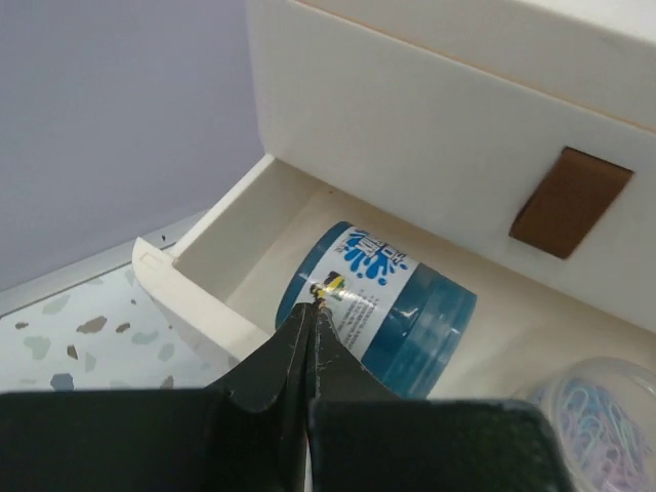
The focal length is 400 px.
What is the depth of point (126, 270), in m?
0.321
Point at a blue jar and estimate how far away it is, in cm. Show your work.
Location: (402, 317)
Edge pixels: (299, 267), (452, 351)
Size in pixels = √((452 − 299)² + (351 − 267)²) = 175 px
True size ≈ 7.0 cm
Depth = focal length × true size ÷ size in pixels = 400 × 7.0 ÷ 175 = 16.0 cm
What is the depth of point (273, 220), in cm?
22.2
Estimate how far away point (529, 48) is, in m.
0.103
